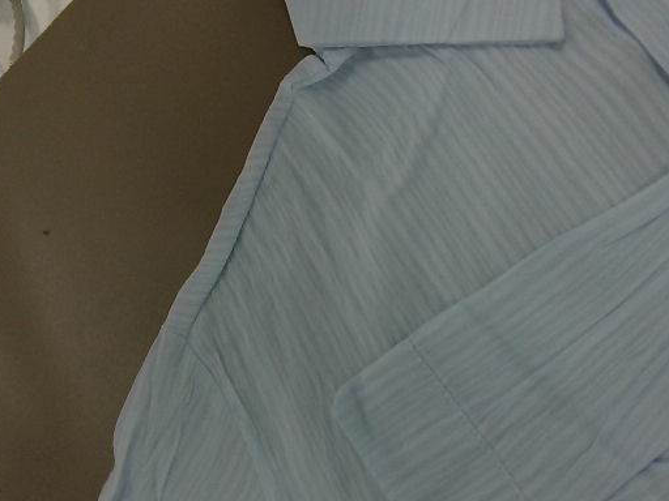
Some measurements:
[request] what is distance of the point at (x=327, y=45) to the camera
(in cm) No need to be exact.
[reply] around 29 centimeters
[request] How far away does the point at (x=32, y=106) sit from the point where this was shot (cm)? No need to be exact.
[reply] around 37 centimeters
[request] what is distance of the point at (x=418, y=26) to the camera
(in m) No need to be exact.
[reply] around 0.27 meters
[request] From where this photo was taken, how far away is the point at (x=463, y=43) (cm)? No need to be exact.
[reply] around 26 centimeters
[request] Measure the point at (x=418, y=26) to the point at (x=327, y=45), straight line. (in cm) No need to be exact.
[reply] around 4 centimeters
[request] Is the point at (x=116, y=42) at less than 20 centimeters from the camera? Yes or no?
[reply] no
